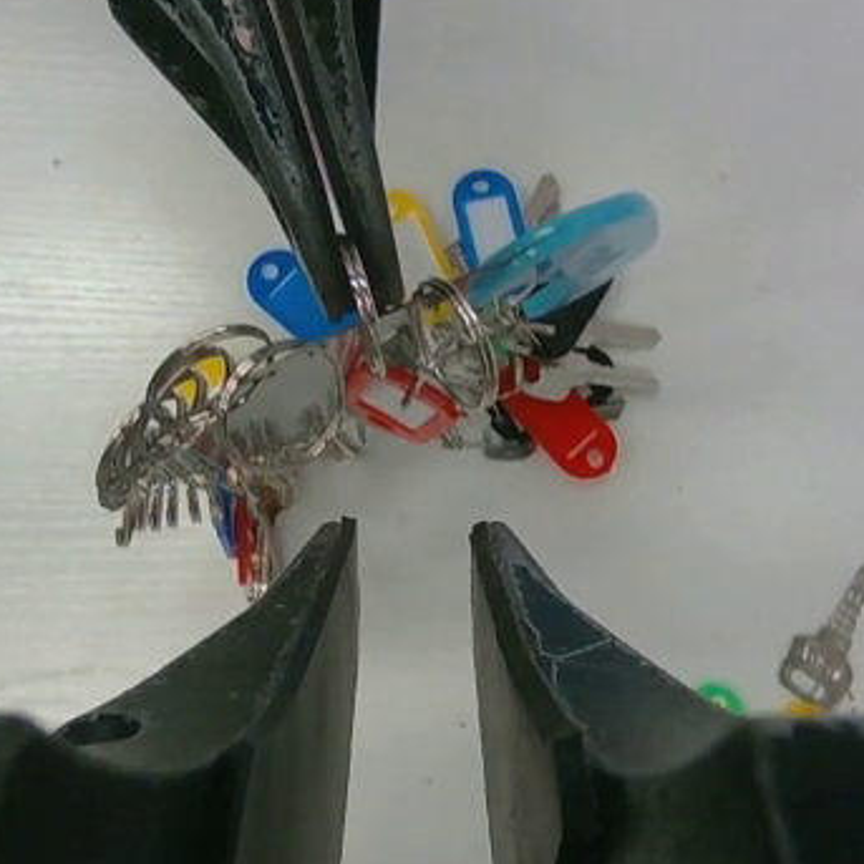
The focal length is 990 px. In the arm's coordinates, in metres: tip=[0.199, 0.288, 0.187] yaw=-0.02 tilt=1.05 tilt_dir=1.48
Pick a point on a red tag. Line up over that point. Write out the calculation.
Red tag: at (565, 426)
Going straight down, the gripper lands at: (351, 561)
Gap right in the image: about 0.071 m
Gap up in the image: about 0.044 m
Image right, in the arm's axes = (cos(yaw), sin(yaw)) = (cos(-0.02), sin(-0.02)) = (1.000, -0.020)
Image up, in the arm's axes = (-sin(yaw), cos(yaw)) = (0.020, 1.000)
Move = gap right * image right + gap up * image up = 0.071 * (1.000, -0.020) + 0.044 * (0.020, 1.000) = (0.072, 0.043) m
Target = tip + move = (0.199, 0.288) + (0.072, 0.043) = (0.271, 0.331) m
Length of the move = sqrt(0.072^2 + 0.043^2) = 0.084 m
Lined up to begin with (within 0.02 m)? 0.084 >= 0.02, so no
